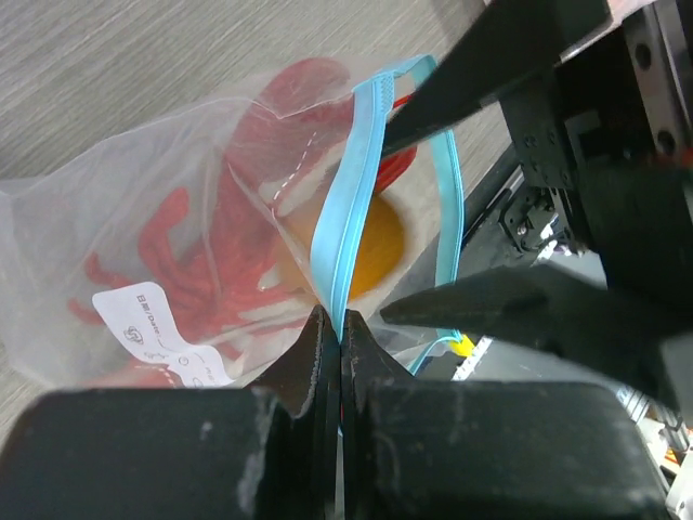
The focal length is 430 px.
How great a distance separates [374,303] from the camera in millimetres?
442

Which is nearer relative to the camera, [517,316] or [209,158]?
[517,316]

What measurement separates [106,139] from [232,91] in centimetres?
10.3

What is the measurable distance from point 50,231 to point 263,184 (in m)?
0.153

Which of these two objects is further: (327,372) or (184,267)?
(184,267)

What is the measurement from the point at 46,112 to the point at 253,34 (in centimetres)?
16.8

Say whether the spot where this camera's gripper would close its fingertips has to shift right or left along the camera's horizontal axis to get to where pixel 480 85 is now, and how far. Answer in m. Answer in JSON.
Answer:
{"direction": "right", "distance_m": 0.041}

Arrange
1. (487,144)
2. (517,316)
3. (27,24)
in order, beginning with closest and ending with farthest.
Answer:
(517,316) < (27,24) < (487,144)

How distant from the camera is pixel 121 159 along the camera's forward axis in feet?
1.015

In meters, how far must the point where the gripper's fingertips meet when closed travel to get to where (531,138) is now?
0.099

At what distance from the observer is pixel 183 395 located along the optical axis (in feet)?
0.111

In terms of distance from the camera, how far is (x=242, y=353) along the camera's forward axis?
34.7cm

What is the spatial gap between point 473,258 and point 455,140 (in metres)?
0.141

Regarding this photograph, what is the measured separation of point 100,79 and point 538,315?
0.322 m

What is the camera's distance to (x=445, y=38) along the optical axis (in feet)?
1.503

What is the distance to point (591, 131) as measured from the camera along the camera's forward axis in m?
0.133

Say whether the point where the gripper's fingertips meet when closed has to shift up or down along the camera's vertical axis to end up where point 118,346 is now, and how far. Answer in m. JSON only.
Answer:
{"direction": "down", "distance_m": 0.044}

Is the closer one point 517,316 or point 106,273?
point 517,316

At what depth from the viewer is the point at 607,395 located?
0.034m

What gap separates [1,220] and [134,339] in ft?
0.382

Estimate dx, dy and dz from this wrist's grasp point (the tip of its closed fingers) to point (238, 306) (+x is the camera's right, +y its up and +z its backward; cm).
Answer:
(-8.4, -1.7, -19.0)

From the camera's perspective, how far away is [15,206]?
28.2cm

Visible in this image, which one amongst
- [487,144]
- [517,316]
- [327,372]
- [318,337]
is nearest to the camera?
[327,372]

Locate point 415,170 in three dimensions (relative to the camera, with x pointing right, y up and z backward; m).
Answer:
(0.072, 0.098, -0.454)

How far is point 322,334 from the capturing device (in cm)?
11.2

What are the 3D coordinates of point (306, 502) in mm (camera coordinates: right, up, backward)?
(-6, -35, -62)

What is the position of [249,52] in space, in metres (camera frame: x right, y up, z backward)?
(-0.081, 0.174, -0.351)
